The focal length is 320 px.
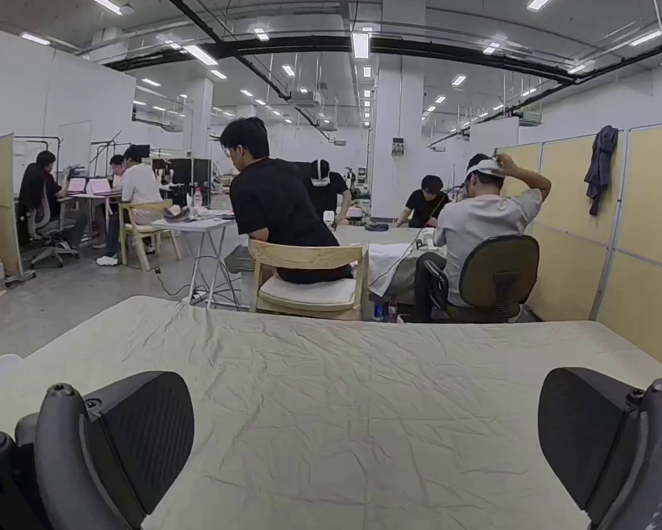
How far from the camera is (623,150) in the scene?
3.668 feet

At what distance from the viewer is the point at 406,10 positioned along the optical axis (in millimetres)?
5244

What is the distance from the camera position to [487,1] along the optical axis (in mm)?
4664

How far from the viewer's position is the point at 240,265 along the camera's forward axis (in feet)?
7.069

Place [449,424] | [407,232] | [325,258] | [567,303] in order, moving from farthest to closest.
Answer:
[407,232] > [567,303] > [325,258] > [449,424]

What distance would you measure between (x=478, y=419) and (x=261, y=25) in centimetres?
749.0

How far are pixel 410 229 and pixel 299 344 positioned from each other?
234.5 centimetres

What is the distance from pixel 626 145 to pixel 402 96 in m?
5.669

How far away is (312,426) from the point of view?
25.40 inches

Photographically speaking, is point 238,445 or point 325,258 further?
point 325,258

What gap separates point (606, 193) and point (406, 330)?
1.424m

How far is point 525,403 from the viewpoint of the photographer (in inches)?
25.58

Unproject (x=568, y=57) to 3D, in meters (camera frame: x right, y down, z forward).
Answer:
(5.749, -4.926, 5.033)

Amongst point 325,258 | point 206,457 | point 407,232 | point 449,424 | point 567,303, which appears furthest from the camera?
point 407,232

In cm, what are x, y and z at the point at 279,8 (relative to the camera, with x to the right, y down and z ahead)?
(-127.6, -523.7, 510.0)

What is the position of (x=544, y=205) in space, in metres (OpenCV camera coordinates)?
(1.616, -0.412, 1.999)

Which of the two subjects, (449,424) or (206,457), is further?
(449,424)

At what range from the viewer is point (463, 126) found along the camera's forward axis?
7.171m

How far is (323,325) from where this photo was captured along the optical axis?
111.5 centimetres

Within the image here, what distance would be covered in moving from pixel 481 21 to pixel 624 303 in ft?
24.995

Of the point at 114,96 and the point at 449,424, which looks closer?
the point at 449,424

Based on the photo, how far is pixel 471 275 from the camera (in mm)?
1320

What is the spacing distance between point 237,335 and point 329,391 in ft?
1.310
